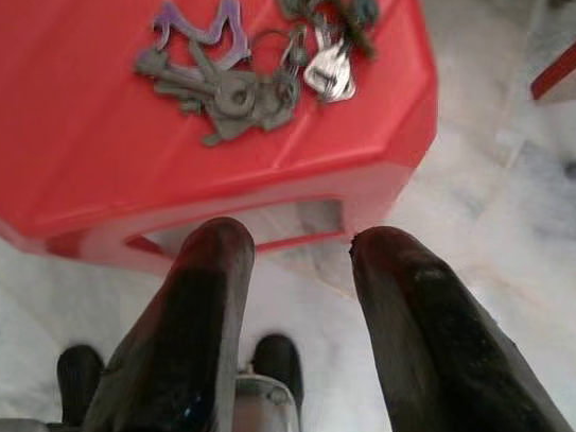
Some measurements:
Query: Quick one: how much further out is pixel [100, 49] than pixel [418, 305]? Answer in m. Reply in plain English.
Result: The camera's distance to pixel [100, 49] is greater than its distance to pixel [418, 305] by 0.148 m.
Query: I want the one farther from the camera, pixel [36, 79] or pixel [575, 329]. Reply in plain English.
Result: Between pixel [36, 79] and pixel [575, 329], the more distant from the lens is pixel [575, 329].
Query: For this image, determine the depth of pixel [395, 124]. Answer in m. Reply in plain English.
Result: The range from the camera to pixel [395, 124] is 0.208 m.
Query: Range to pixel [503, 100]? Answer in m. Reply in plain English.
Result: The distance between the lens and pixel [503, 100] is 0.643 m.
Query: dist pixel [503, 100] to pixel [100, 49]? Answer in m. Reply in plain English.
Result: The vector from pixel [503, 100] to pixel [100, 49] has a length of 0.608 m.
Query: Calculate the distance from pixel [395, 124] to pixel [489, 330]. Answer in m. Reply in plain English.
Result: Going straight from pixel [395, 124] to pixel [489, 330] covers 0.162 m.
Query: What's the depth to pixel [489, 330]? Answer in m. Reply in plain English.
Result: From the lens, pixel [489, 330] is about 0.060 m away.
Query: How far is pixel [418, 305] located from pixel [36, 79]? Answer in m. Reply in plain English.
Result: The distance of pixel [418, 305] from pixel [36, 79] is about 0.226 m.
